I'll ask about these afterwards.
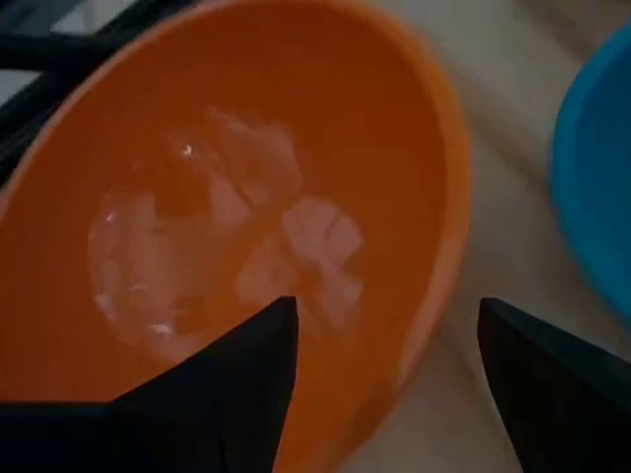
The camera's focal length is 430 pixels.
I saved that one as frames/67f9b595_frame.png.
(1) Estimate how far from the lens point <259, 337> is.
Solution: 8.1 cm.
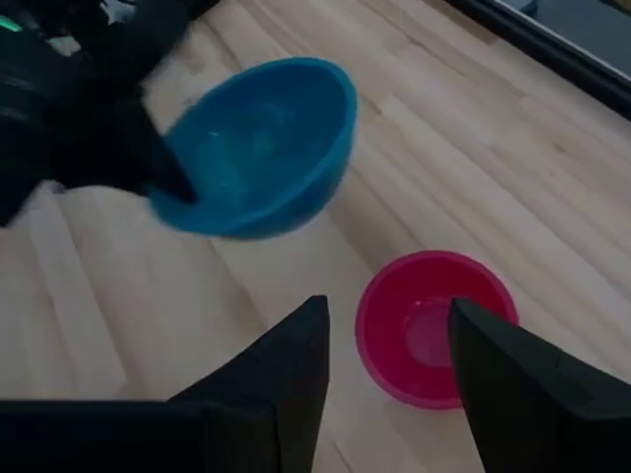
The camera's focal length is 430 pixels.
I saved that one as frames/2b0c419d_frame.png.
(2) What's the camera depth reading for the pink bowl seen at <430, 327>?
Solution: 34.1 cm.
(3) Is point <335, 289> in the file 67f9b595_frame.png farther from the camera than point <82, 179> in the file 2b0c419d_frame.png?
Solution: No.
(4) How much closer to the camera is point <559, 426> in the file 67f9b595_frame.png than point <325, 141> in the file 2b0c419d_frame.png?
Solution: 22.1 cm.
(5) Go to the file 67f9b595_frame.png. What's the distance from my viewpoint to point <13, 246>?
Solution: 21.1 cm.
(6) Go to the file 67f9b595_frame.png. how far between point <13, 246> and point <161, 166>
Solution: 7.8 cm.
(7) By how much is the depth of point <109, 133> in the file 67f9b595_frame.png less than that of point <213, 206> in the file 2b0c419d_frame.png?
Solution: 7.6 cm.
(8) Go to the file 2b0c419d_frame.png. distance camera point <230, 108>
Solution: 33.1 cm.
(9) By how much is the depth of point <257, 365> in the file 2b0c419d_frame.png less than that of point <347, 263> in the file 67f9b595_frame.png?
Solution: 13.9 cm.
